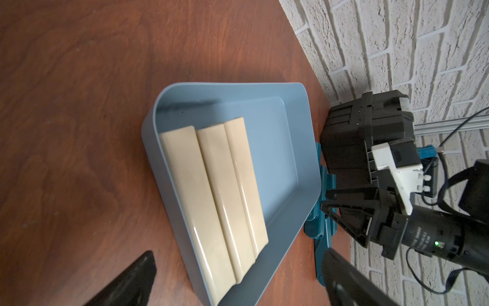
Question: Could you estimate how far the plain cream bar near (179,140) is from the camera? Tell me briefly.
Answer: Looks like 11.3cm.

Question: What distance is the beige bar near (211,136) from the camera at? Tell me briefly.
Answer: Around 13.7cm.

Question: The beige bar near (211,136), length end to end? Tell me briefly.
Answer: Probably 13.1cm.

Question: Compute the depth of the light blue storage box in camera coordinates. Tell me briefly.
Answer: Around 28.0cm.

